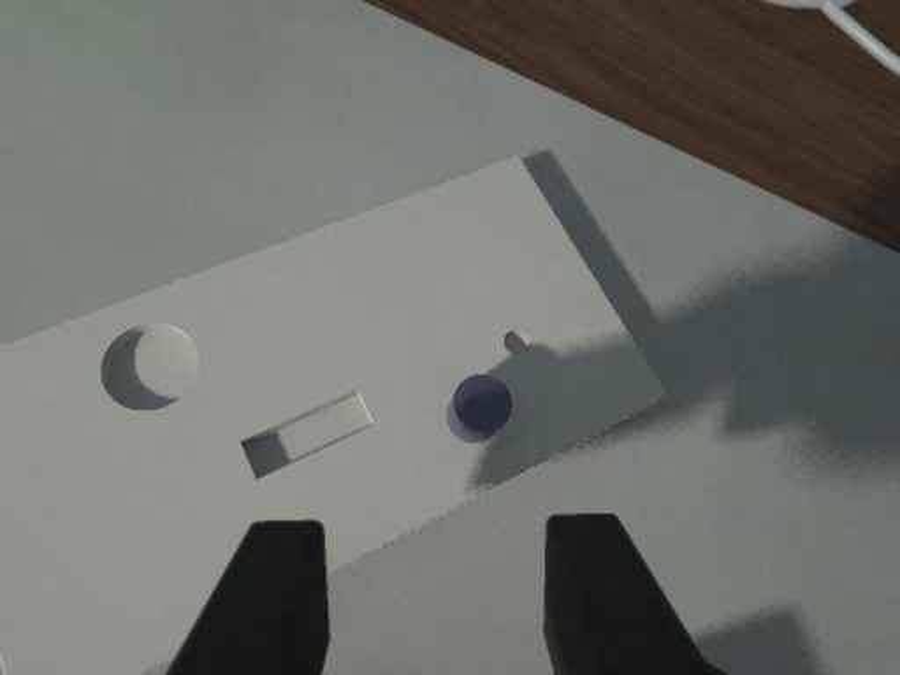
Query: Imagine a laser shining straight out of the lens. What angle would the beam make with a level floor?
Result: roughly 68°
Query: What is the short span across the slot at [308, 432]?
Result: roughly 0.9 cm
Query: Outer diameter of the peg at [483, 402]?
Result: roughly 1.2 cm
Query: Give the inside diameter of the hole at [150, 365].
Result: roughly 2.0 cm
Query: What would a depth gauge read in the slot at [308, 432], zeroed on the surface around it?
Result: roughly 0.5 cm
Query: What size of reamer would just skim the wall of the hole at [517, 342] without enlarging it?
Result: roughly 0.6 cm
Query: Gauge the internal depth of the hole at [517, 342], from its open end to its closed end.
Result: roughly 0.4 cm
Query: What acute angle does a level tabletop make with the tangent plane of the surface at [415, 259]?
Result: roughly 0°
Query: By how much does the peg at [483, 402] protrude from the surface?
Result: roughly 1.2 cm
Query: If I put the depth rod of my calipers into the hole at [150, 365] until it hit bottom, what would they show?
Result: roughly 0.4 cm
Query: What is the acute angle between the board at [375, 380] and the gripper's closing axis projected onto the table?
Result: roughly 26°
